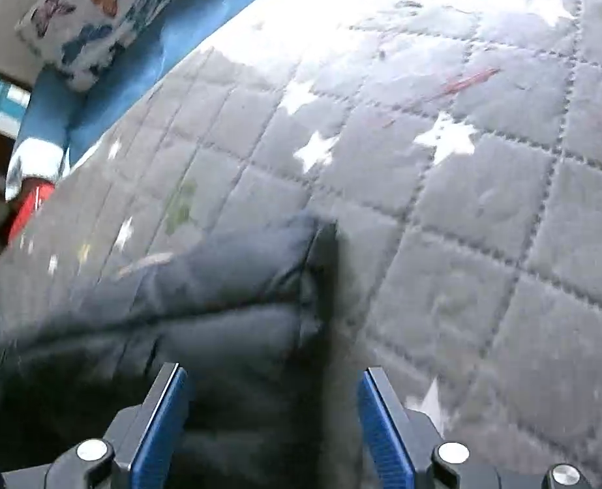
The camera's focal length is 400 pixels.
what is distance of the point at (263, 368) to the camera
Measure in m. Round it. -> 0.13
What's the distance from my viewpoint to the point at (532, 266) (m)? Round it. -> 0.10
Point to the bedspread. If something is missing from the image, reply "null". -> (465, 143)
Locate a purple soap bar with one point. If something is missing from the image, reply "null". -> null
